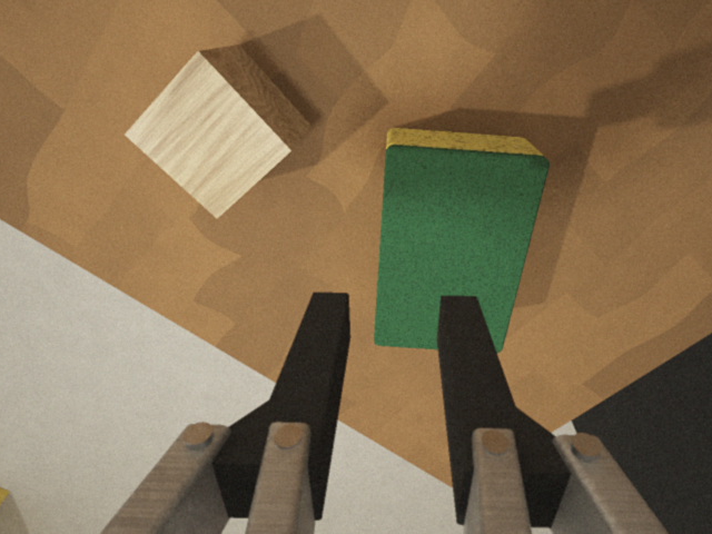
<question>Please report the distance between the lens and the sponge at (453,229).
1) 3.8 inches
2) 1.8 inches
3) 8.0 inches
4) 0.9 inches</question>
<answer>3</answer>
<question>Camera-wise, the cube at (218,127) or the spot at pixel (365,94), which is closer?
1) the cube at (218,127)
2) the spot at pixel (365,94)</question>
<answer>1</answer>
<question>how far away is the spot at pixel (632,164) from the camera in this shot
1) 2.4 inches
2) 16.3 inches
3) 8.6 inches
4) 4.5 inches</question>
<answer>3</answer>
